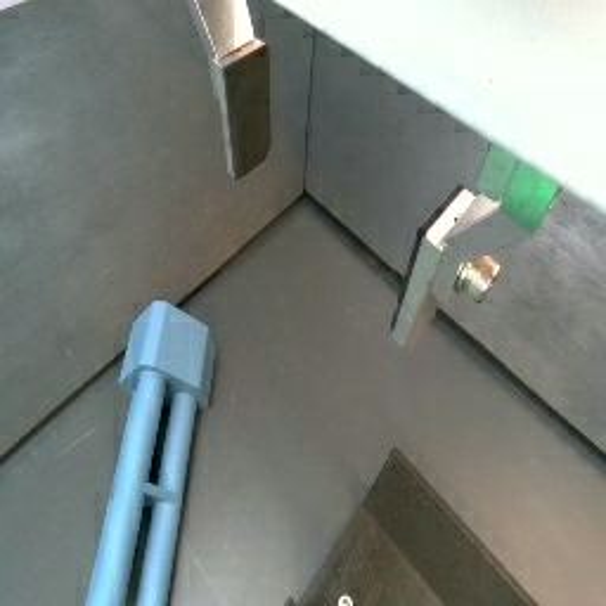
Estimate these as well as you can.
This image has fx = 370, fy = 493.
State how much farther from the camera the point at 72,91 is than the point at 377,24. In centimetres, please. Reply in plain English. Answer: The depth gap between the point at 377,24 and the farther point at 72,91 is 21.4 cm.
Please determine whether the point at 521,465 is closer to the camera than the point at 138,524. Answer: nope
Give the depth of the point at 360,323 relative to the camera. In centimetres, please. Reply in plain English. Answer: Looking through the camera, the point at 360,323 is about 34.1 cm away.
